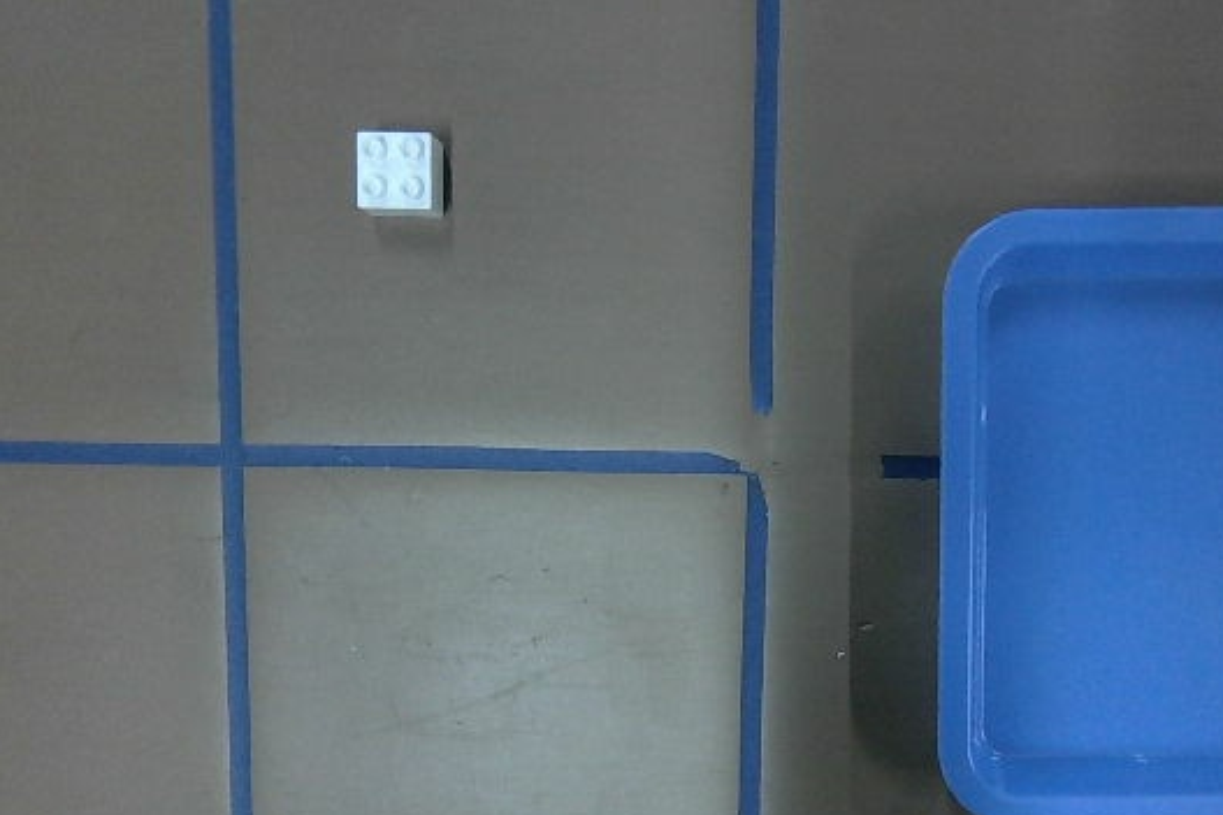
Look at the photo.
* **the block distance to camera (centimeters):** 46.5
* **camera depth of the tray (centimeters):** 46.2
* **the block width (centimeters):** 3.8
